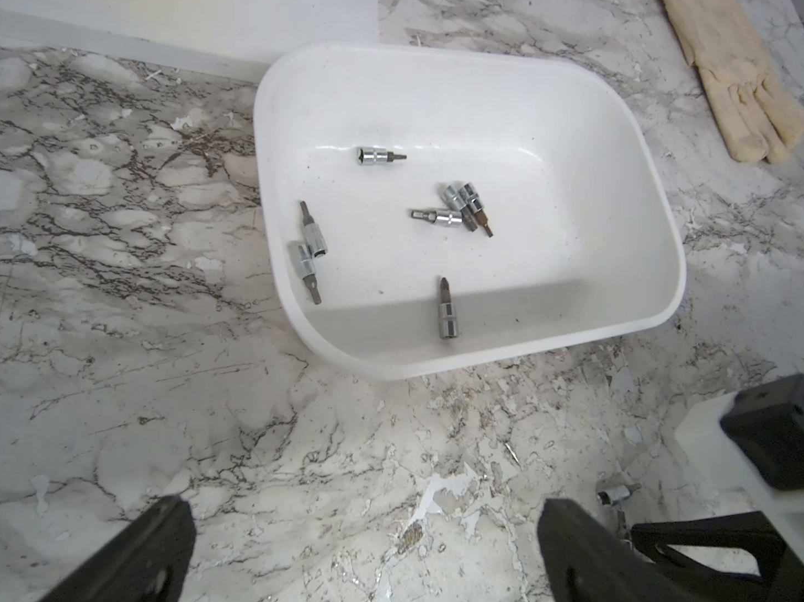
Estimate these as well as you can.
Operator: Going by the picture from the wrist, should the gripper shift up or shift down to point at the bit socket at [372, 155]?
Robot: Up.
Operator: How far forward along the gripper's axis does the bit socket at [372, 155] sit relative to the gripper's fingertips?
Robot: 19.9 cm.
Operator: Which direction and how far sideways to align the fingertips with the bit socket at [372, 155]?
Robot: 0.6 cm to the right.
